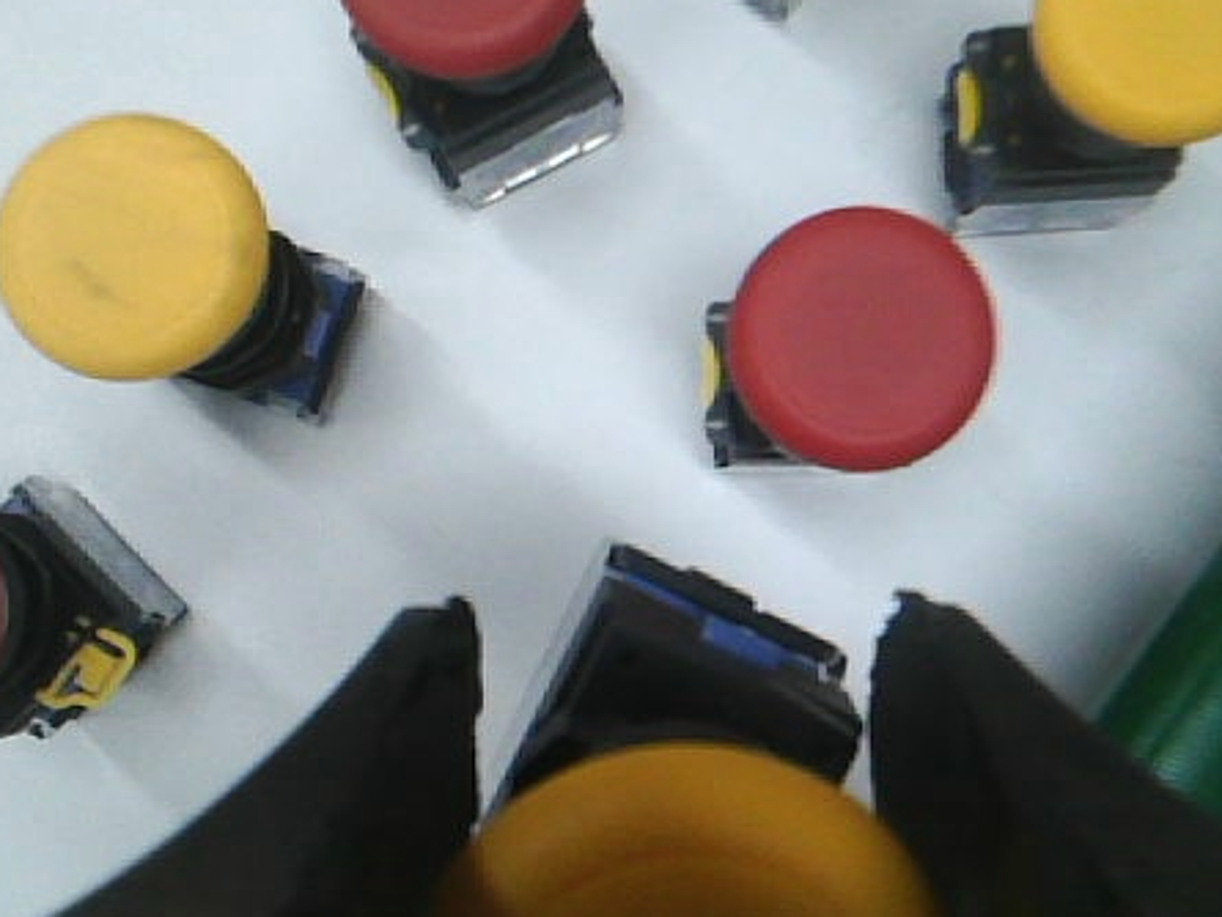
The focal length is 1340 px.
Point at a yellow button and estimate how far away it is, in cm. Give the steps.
Pixel: (130, 231)
Endpoints: (130, 116), (130, 377)
Span in the image = 377 − 116 = 261 px
Real span ≈ 3.8 cm
Depth = focal length × real span ÷ span in the image = 1340 × 3.8 ÷ 261 = 19.5 cm
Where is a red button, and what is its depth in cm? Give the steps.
Pixel: (863, 314)
Endpoints: (729, 337), (992, 337)
Span in the image = 992 − 729 = 263 px
Real span ≈ 3.7 cm
Depth = focal length × real span ÷ span in the image = 1340 × 3.7 ÷ 263 = 18.9 cm
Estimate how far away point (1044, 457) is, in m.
0.265
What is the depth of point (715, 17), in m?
0.274
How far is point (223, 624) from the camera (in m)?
0.258
